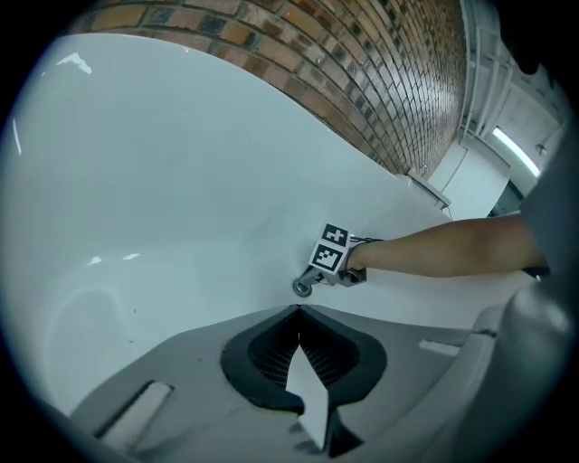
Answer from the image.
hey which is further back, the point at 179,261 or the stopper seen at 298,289 stopper seen at 298,289
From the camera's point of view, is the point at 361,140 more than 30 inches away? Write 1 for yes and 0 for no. 0
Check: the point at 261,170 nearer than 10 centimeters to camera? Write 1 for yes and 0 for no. 0
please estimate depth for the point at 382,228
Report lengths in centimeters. 45.6
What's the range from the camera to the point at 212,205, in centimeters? 30.1
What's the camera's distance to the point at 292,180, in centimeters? 38.4
